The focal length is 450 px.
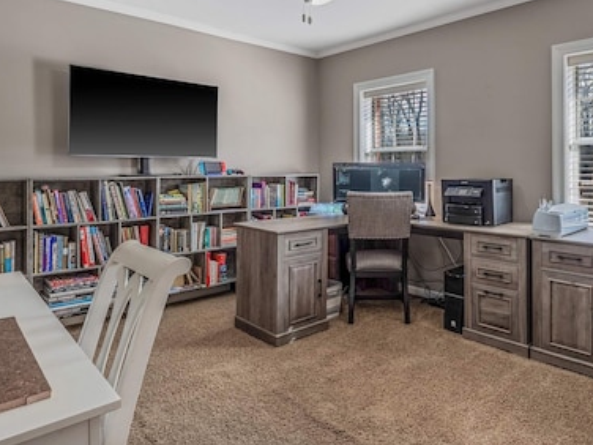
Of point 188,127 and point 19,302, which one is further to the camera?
point 188,127

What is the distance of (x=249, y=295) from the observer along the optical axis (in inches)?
133

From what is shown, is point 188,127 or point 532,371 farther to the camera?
point 188,127

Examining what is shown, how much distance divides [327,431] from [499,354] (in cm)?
133

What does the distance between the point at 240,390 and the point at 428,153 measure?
103 inches

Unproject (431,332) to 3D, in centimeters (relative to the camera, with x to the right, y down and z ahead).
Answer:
(99, 79, 324)

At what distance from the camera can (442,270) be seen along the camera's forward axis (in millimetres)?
3959

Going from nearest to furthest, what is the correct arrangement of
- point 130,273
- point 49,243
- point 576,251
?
point 130,273 → point 576,251 → point 49,243

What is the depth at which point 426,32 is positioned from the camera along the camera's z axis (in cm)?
392

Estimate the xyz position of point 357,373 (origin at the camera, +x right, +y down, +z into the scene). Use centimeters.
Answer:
(37, 86, 268)

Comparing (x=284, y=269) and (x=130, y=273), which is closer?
(x=130, y=273)

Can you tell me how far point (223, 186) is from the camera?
4.54 metres

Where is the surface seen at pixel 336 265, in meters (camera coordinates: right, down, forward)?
(0.37, 0.37, 4.02)

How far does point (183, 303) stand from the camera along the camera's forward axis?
4221mm

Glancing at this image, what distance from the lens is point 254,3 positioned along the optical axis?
11.9 ft

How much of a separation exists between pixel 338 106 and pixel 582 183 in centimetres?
269

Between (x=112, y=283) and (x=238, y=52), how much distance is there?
3.52 metres

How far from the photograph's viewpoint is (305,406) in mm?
2368

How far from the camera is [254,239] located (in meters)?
3.29

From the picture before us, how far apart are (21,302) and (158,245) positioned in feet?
7.65

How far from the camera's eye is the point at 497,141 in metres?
3.48

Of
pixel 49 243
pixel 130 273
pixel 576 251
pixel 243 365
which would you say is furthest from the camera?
pixel 49 243

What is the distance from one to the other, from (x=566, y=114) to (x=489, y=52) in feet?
2.75
